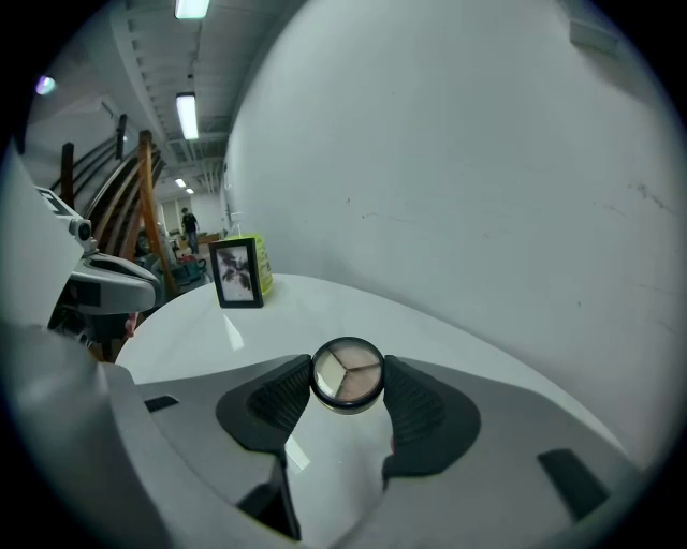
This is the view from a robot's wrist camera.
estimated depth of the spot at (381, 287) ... 0.414 m
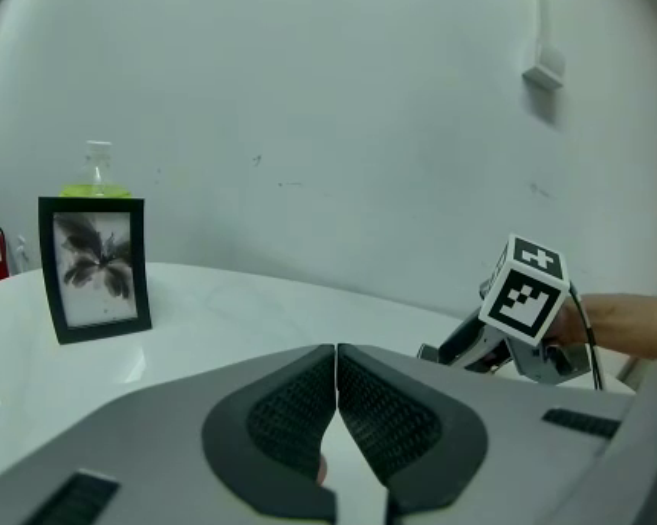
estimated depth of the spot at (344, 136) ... 0.395 m
